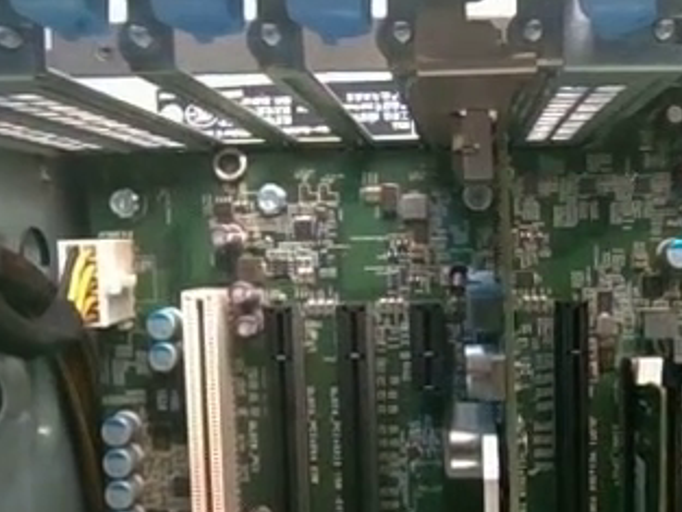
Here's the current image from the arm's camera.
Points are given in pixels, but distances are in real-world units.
the spot at pixel (31, 138) / the spot at pixel (295, 205) distance: 6.9 cm
lens-to-spot at pixel (18, 506) distance: 22.8 cm
the spot at pixel (225, 175) camera range: 25.2 cm
point-to-point distance the spot at pixel (18, 506)–the spot at pixel (225, 175): 10.2 cm
farther target (the spot at pixel (386, 42), the spot at pixel (295, 205)): the spot at pixel (295, 205)
depth at the spot at pixel (31, 138): 21.6 cm
camera-to-spot at pixel (558, 303) distance: 23.6 cm
measured depth of the spot at pixel (53, 153): 24.4 cm
